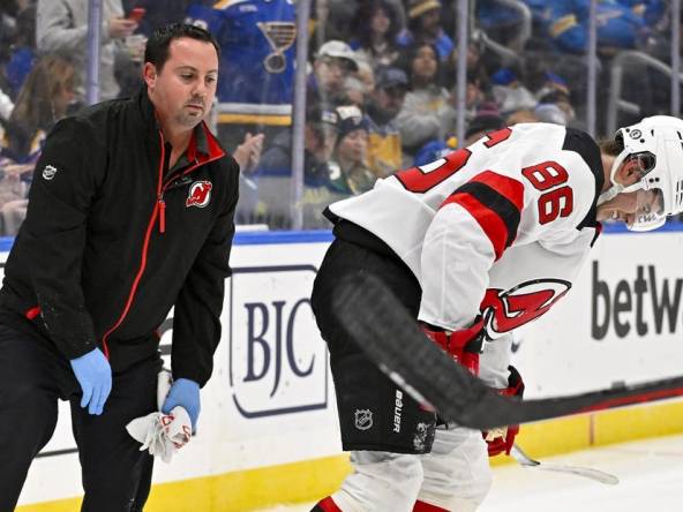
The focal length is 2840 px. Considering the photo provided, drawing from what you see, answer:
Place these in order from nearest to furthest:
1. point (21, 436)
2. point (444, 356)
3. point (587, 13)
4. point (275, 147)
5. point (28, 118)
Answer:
point (444, 356) < point (21, 436) < point (28, 118) < point (275, 147) < point (587, 13)

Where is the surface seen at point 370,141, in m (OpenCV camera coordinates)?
(0.11, -0.44, 10.77)

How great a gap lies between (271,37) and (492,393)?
19.7ft

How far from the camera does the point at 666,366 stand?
41.2 feet

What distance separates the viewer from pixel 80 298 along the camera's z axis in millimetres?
5333

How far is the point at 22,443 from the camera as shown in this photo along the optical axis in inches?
207

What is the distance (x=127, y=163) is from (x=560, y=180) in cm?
84

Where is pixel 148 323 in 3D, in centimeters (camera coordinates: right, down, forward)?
(-39, 14, 576)

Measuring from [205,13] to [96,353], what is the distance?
3990mm

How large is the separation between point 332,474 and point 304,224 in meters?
0.90

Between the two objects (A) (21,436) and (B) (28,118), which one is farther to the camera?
(B) (28,118)

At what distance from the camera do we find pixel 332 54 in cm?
1037

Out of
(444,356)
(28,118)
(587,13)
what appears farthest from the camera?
(587,13)

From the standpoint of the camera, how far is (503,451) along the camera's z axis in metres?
6.54

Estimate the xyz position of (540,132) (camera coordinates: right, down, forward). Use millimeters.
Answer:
(404, -252, 5764)

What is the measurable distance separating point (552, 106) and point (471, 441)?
630cm

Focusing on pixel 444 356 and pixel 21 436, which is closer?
pixel 444 356

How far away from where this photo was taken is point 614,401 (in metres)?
4.01

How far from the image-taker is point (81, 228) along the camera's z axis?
5.35 metres

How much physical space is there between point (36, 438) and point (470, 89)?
6358 millimetres

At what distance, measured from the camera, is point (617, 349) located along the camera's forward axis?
12194mm

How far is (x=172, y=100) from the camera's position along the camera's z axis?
550 centimetres

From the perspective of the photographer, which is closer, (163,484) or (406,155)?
(163,484)
